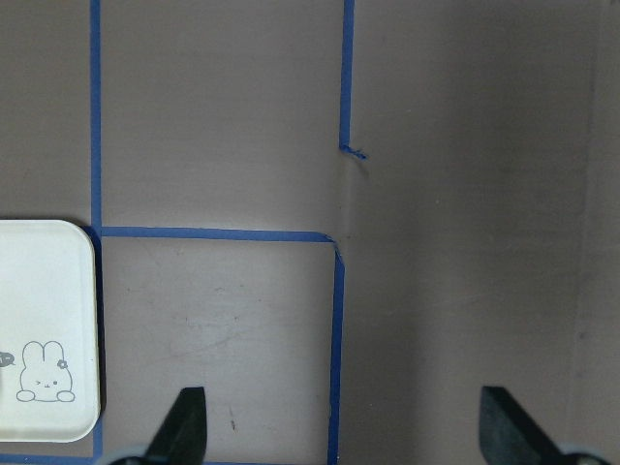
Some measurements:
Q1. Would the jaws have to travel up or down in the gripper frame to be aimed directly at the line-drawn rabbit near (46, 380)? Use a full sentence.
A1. For pointing at the line-drawn rabbit near (46, 380), the required vertical shift in the tool frame is down.

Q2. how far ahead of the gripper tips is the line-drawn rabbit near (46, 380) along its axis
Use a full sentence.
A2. Only counting the approach direction, the line-drawn rabbit near (46, 380) is forward of the fingertip plane by 277 millimeters.

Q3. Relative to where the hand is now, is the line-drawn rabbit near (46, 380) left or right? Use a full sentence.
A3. To center on the line-drawn rabbit near (46, 380), the arm must translate left.

